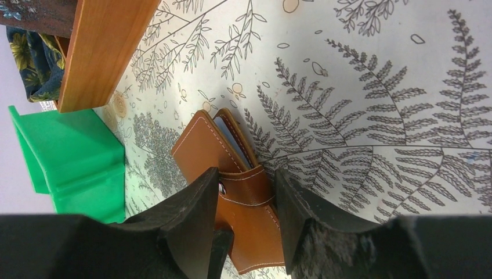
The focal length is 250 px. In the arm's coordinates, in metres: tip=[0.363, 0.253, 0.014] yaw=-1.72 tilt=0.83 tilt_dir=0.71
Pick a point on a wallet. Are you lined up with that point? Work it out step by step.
Wallet: at (210, 145)
Going straight down, the gripper lands at: (246, 173)
Gap right in the picture ≈ -0.027 m
Gap up in the picture ≈ 0.012 m
Picture right, in the arm's axes = (cos(yaw), sin(yaw)) = (cos(-1.72), sin(-1.72)) = (-0.149, -0.989)
Picture up, in the arm's axes = (-sin(yaw), cos(yaw)) = (0.989, -0.149)
Move = gap right * picture right + gap up * picture up = -0.027 * (-0.149, -0.989) + 0.012 * (0.989, -0.149) = (0.016, 0.025) m
Target = tip + move = (0.363, 0.253) + (0.016, 0.025) = (0.379, 0.278) m
Distance to move = sqrt(0.016^2 + 0.025^2) = 0.030 m
Lined up (within 0.02 m)? 0.030 >= 0.02, so no
